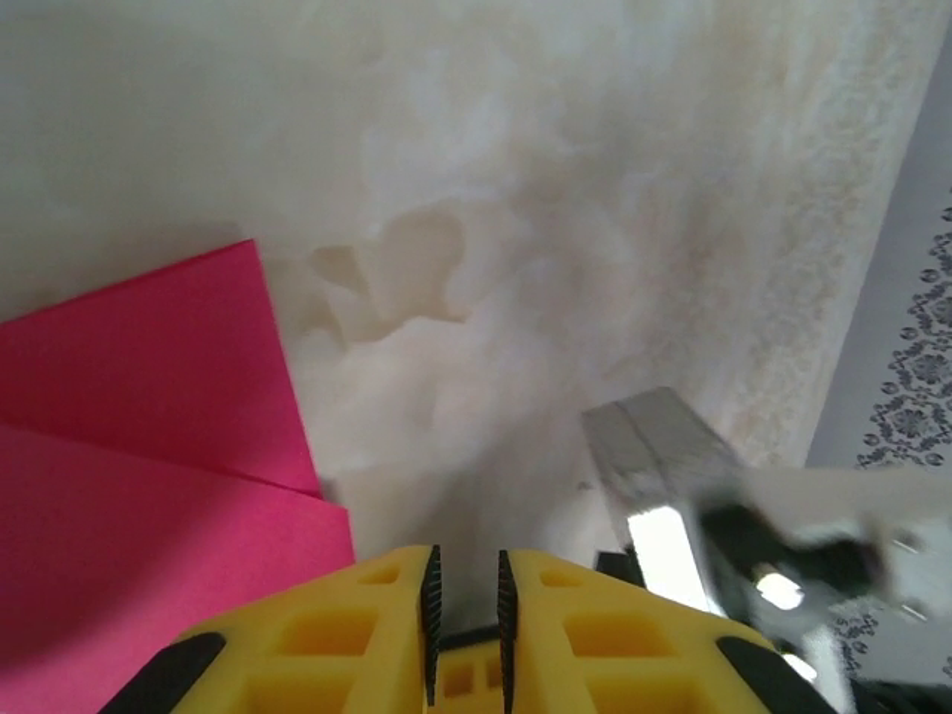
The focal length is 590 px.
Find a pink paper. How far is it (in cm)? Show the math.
Pixel: (159, 365)
Edge pixels: (42, 431), (285, 367)
Size in pixels = √((285 − 42)² + (431 − 367)²) = 251 px
True size ≈ 3.8 cm
Depth = focal length × true size / size in pixels = 590 × 3.8 / 251 = 8.9 cm
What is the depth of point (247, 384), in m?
0.102
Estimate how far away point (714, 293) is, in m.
0.263
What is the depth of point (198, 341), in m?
0.093
